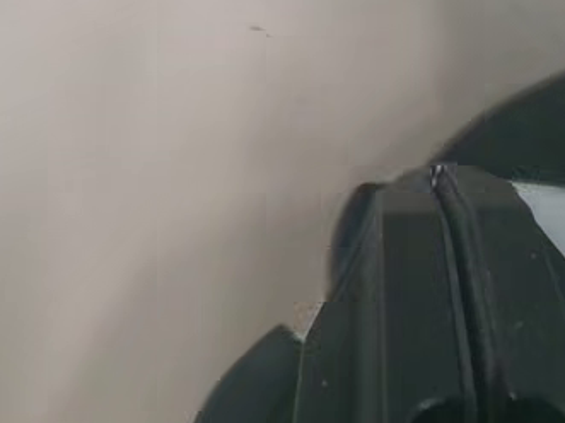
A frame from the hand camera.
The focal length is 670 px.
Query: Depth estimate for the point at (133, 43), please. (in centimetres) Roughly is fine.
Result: The point at (133, 43) sits about 17 cm away.
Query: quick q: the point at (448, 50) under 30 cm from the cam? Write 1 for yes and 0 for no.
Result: 1
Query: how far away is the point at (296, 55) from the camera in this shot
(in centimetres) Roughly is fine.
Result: About 16 cm from the camera.
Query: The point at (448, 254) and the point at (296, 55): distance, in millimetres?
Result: Estimated: 105 mm.
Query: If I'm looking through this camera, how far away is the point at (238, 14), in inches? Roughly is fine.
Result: 7 in or so.
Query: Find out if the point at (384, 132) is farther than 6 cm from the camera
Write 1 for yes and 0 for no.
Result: 1
